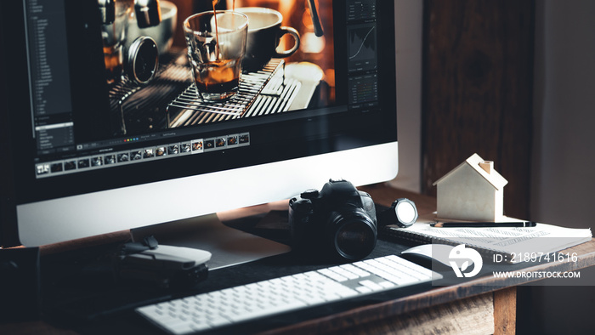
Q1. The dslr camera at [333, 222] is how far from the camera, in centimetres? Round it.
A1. 134 cm.

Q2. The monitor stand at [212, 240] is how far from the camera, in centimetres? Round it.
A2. 146 cm.

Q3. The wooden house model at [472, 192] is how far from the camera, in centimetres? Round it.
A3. 148 cm.

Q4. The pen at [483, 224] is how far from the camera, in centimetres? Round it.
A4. 146 cm.

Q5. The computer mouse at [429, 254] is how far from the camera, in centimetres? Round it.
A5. 133 cm.

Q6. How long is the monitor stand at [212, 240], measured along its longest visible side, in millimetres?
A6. 231 mm.

